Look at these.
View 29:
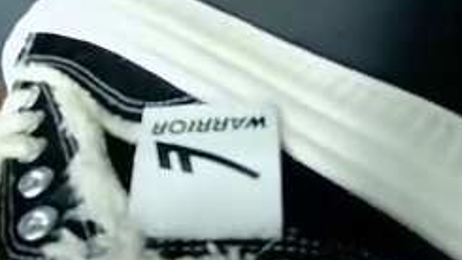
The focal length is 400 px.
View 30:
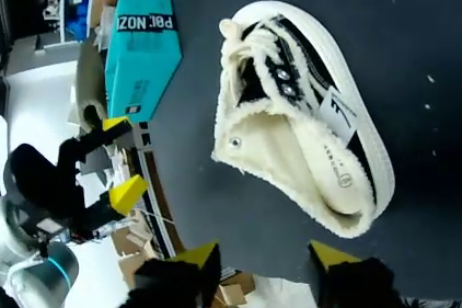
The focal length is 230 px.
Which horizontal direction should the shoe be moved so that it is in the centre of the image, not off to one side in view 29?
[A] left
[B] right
A
